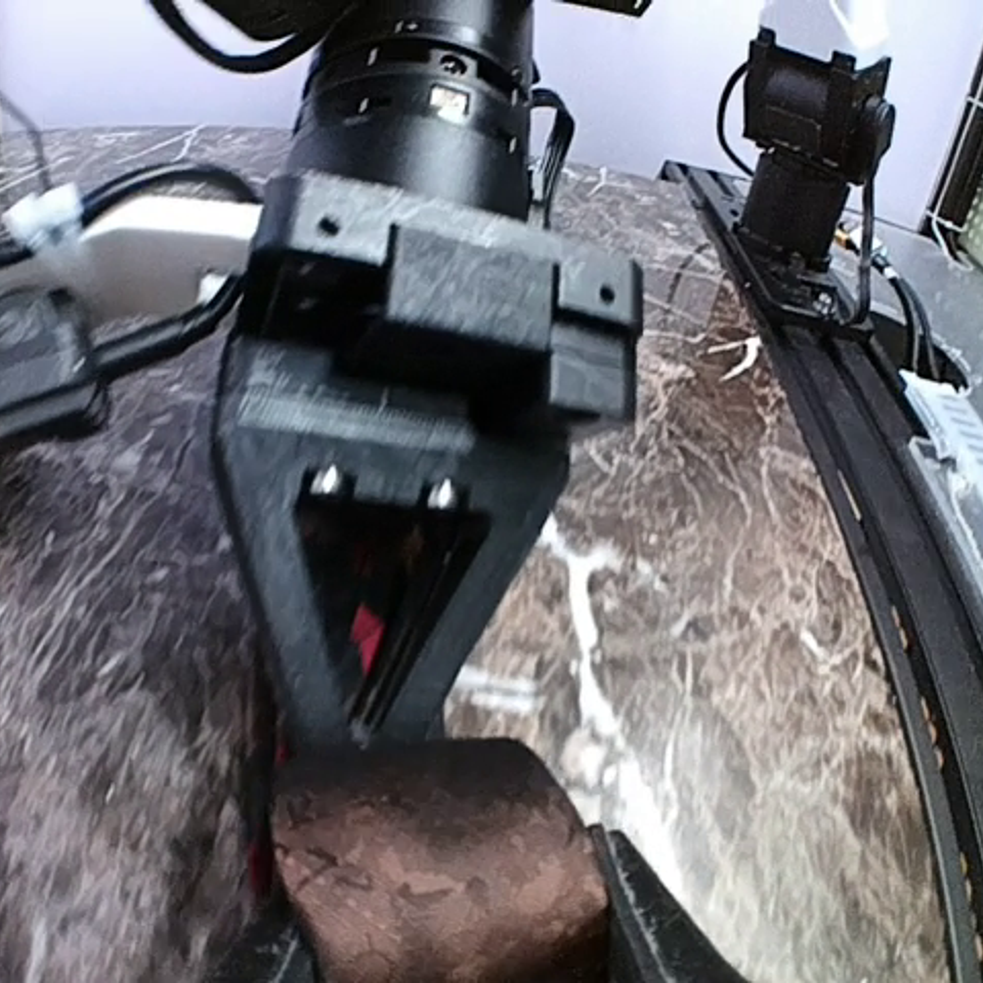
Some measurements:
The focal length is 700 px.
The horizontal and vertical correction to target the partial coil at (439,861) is 0.4 centimetres left and 1.3 centimetres up.
